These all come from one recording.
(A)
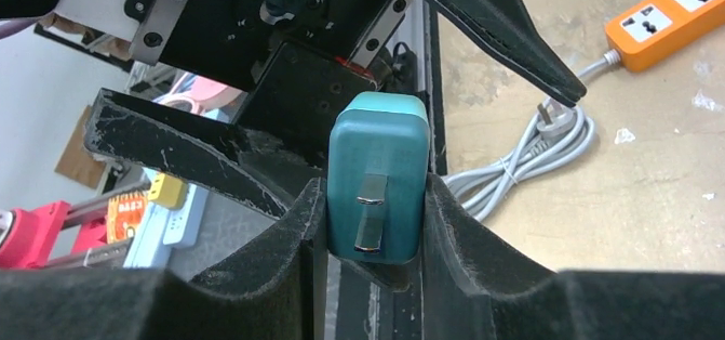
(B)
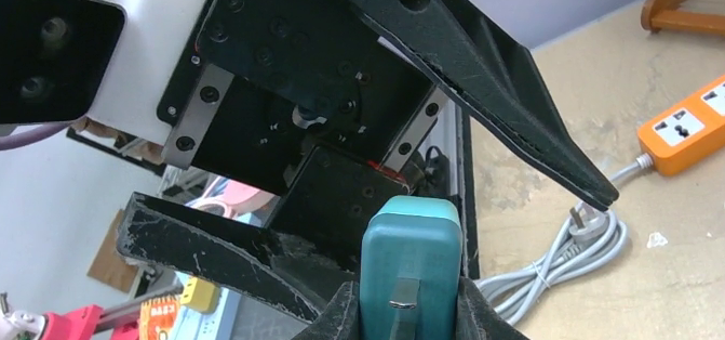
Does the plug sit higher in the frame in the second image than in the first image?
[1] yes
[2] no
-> 2
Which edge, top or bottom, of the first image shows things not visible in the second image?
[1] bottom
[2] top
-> 1
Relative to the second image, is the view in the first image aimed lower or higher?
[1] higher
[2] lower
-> 2
